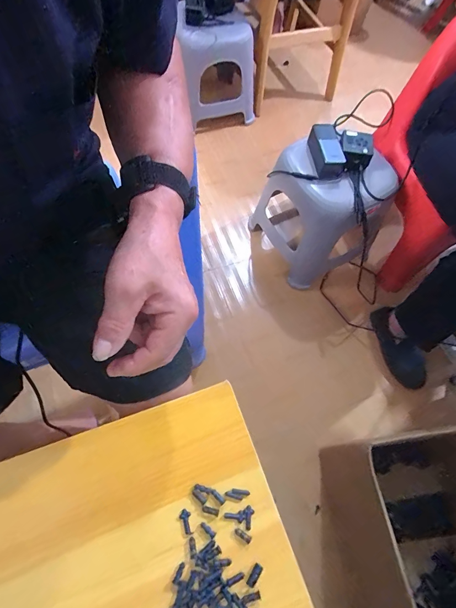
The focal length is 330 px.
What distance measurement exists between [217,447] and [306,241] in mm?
688

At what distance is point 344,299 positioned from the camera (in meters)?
1.090

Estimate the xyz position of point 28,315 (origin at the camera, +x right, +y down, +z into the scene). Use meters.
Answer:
(-0.300, 0.018, 0.503)

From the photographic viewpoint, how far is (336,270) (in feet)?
3.709

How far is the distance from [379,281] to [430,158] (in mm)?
366

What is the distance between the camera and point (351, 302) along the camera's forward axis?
107.6cm

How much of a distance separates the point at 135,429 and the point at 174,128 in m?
0.304

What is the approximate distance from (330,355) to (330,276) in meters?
0.321

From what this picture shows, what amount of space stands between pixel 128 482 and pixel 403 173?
966mm

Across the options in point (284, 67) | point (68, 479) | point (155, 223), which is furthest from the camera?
point (284, 67)

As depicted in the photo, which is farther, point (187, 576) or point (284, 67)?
point (284, 67)

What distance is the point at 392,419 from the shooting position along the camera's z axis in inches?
34.50

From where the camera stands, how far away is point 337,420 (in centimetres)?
88.5

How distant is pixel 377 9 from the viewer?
2.010 metres

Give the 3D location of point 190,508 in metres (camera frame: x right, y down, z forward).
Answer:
(-0.036, 0.198, 0.324)

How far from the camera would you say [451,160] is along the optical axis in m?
0.824

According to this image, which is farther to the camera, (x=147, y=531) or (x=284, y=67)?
(x=284, y=67)

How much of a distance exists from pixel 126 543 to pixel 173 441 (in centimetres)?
9.6

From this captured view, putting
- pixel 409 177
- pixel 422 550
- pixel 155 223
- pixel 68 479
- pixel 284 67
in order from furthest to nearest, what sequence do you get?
pixel 284 67, pixel 409 177, pixel 422 550, pixel 68 479, pixel 155 223

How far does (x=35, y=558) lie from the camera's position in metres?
0.311

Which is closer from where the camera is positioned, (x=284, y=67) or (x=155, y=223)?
(x=155, y=223)

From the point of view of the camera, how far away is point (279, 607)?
0.294 m

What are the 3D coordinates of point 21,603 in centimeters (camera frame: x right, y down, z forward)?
(-18.1, 26.3, 29.3)
